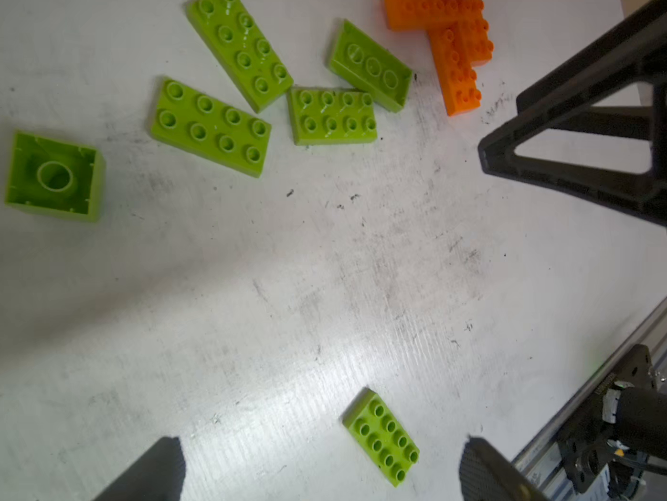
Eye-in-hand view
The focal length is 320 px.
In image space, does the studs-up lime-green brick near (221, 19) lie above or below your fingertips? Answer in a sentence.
In the photo, the studs-up lime-green brick near (221, 19) is above the fingertips.

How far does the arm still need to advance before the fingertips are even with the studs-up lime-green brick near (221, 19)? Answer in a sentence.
The axial distance from the jaws to the studs-up lime-green brick near (221, 19) is 171 mm.

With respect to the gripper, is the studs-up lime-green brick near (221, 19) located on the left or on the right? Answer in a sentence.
To grasp the studs-up lime-green brick near (221, 19), the jaws have to slide left.

